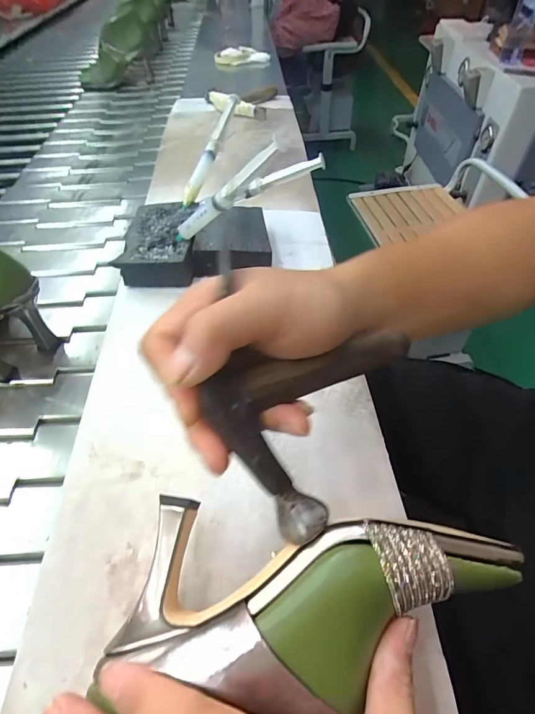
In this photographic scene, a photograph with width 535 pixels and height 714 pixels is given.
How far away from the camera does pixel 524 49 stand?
1160 mm

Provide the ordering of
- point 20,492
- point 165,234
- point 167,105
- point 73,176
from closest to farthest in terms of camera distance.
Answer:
point 20,492 → point 165,234 → point 73,176 → point 167,105

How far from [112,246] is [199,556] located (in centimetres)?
47.0

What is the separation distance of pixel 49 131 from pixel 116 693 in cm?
108.5

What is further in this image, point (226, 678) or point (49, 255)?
point (49, 255)

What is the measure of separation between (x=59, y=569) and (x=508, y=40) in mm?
1663

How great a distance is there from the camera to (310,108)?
2185 millimetres

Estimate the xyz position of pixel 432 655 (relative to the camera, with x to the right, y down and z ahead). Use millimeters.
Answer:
(97, 175, 224)

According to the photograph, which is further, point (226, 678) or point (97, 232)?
point (97, 232)

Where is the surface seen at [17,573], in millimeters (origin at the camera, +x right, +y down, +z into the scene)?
(-198, 172, 303)

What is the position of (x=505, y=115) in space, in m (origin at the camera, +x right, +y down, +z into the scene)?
(0.722, -0.734, 1.160)

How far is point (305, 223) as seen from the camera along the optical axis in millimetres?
505

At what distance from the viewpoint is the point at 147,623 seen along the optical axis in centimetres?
19.6

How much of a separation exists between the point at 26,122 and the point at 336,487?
3.830ft

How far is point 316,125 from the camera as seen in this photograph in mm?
2261

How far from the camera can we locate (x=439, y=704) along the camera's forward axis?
0.210 meters

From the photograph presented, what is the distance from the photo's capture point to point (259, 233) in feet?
1.437

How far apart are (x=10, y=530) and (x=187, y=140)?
655 millimetres

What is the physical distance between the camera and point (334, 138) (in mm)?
2329

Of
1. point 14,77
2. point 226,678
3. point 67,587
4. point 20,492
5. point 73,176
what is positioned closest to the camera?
point 226,678

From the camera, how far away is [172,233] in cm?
44.1

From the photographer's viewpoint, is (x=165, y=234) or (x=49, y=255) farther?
(x=49, y=255)

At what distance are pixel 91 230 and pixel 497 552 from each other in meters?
0.651
